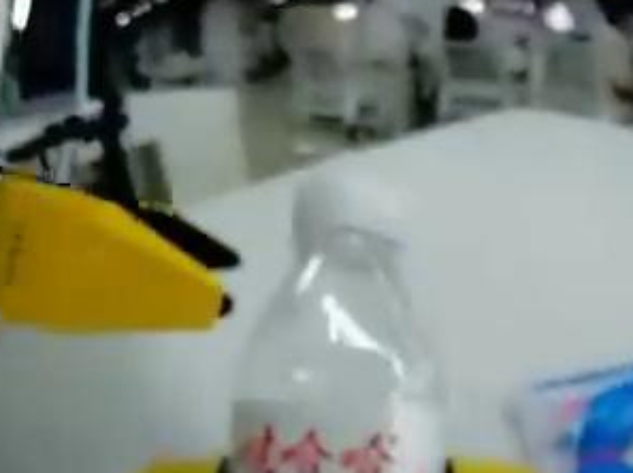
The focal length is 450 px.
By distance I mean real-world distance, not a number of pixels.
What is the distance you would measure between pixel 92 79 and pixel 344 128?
9.152 feet

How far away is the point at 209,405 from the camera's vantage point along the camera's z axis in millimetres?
233

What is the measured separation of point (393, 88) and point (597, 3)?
165.5 centimetres

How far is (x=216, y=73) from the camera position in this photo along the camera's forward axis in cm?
433.5

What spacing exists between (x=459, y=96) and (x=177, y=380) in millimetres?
2751

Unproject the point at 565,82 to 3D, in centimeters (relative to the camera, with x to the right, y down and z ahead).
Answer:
(142.3, -91.0, 222.4)

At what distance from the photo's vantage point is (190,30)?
4098 mm

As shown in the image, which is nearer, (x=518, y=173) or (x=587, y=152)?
(x=518, y=173)

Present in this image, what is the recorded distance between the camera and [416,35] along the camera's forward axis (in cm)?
309.9

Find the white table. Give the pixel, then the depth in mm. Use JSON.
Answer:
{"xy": [565, 199], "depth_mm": 443}

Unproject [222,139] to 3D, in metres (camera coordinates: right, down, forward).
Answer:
(-0.407, -0.423, 1.913)

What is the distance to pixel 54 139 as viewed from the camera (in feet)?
1.403

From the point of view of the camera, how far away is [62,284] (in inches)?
2.91

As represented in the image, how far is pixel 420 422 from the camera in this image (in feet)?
0.287

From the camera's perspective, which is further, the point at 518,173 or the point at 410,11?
the point at 410,11

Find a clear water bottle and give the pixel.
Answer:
(333,427)

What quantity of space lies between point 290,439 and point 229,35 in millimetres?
4708

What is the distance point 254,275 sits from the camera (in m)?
0.364

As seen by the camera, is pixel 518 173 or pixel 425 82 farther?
pixel 425 82
